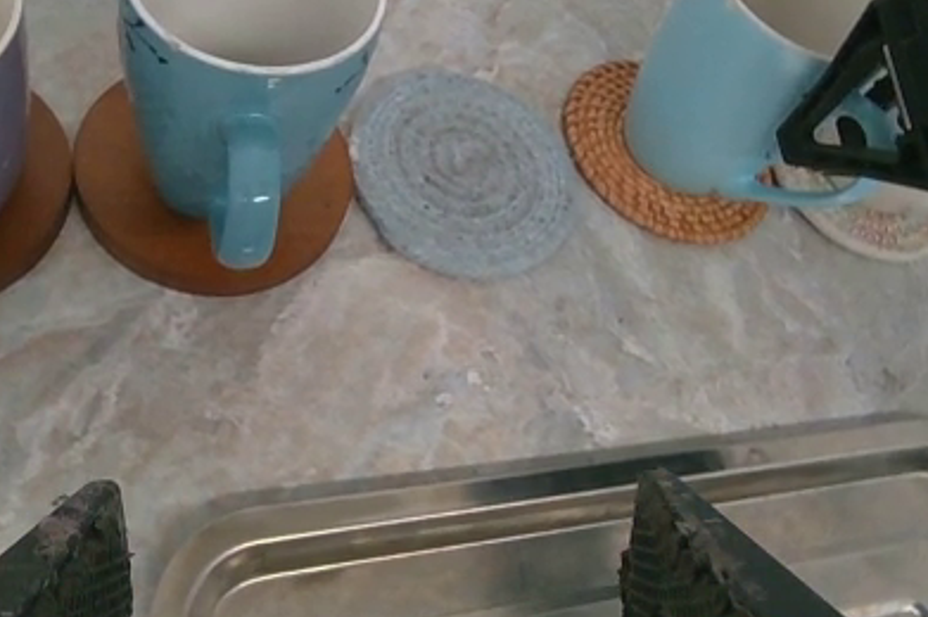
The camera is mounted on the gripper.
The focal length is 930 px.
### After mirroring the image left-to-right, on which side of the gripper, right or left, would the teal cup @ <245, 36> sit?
right

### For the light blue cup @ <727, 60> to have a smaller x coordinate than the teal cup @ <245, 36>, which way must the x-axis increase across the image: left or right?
left

